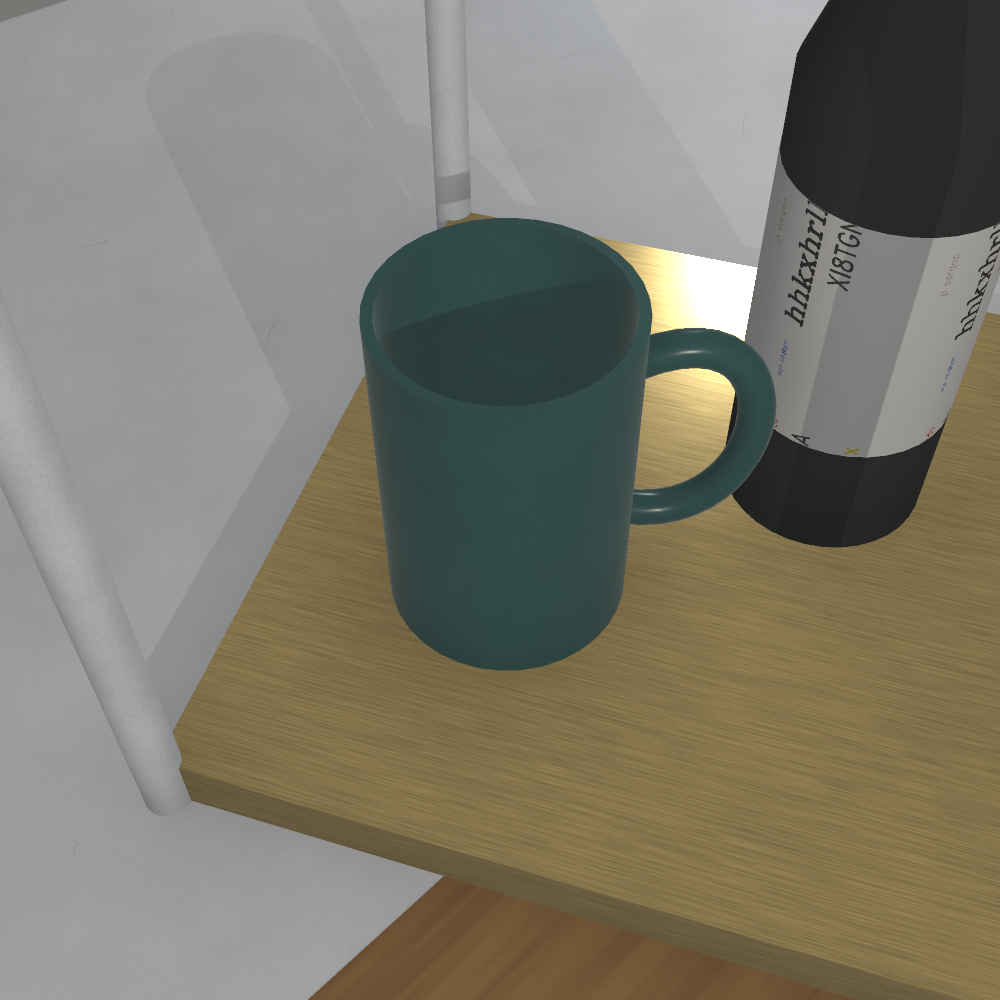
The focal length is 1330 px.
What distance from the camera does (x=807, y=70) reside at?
300 mm

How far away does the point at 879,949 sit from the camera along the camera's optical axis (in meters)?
0.314

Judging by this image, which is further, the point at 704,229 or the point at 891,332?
the point at 704,229

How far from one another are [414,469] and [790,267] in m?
0.107

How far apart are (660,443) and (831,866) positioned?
14.5 centimetres

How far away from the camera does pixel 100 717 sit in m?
0.377

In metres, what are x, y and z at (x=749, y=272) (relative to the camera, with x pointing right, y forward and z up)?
(0.088, 0.471, 0.081)

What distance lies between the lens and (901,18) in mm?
276

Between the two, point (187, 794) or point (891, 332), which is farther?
point (187, 794)

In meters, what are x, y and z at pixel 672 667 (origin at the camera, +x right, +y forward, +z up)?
(0.047, 0.365, -0.046)

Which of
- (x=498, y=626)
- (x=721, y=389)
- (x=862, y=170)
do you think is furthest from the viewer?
(x=721, y=389)

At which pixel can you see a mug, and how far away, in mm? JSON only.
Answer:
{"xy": [530, 478], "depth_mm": 304}

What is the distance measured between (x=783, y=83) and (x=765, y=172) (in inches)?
2.58

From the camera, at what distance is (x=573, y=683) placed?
36.2cm

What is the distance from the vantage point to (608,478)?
0.319 m

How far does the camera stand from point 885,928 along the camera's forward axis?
31.7cm

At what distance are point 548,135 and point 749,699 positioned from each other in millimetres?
288

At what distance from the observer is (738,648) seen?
369 mm
